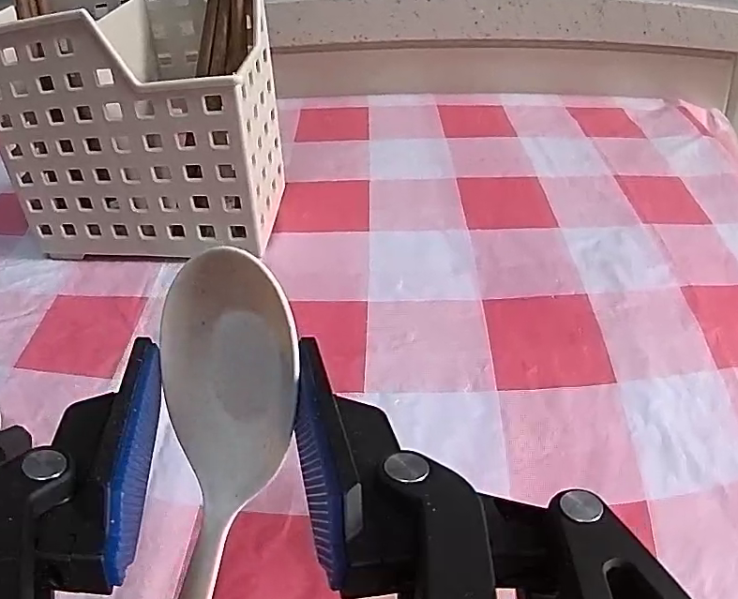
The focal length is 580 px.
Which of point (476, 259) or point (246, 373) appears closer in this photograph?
point (246, 373)

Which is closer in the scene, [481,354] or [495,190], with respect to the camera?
[481,354]

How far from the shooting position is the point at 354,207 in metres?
0.34

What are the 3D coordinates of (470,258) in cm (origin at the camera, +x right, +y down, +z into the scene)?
(5.5, -2.1, 30.8)

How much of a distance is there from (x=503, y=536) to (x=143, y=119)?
0.24m

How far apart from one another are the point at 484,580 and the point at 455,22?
42.7cm

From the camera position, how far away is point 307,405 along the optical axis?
0.11 meters

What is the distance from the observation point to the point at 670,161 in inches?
14.94

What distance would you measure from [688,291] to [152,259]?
11.73 inches

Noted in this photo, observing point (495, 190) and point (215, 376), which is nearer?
point (215, 376)

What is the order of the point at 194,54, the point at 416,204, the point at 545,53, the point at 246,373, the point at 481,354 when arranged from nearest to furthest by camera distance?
1. the point at 246,373
2. the point at 481,354
3. the point at 194,54
4. the point at 416,204
5. the point at 545,53

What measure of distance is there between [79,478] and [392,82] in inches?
17.45

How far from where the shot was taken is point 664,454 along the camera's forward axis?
21.0 cm

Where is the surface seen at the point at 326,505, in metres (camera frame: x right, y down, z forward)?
(-0.005, 0.032, 0.085)

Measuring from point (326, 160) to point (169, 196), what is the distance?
144 millimetres

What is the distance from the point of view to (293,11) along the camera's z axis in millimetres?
403

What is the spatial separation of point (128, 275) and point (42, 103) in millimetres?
106

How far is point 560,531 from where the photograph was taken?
0.248 ft

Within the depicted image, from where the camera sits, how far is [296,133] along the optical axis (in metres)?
0.42

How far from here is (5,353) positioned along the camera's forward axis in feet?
0.82

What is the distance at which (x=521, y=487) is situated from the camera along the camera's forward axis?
206 mm

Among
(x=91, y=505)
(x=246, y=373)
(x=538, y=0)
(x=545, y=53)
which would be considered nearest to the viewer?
(x=91, y=505)

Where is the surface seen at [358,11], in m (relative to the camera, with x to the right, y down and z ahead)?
(0.000, -0.217, 0.405)
